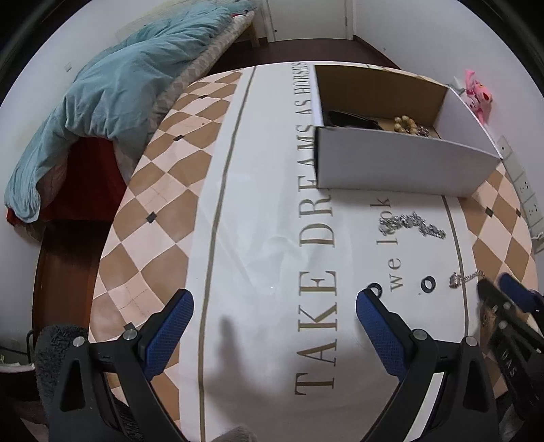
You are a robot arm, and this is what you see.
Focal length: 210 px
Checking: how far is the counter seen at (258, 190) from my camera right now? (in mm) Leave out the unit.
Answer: 189
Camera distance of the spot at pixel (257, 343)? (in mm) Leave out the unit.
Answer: 136
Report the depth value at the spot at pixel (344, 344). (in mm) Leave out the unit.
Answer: 127
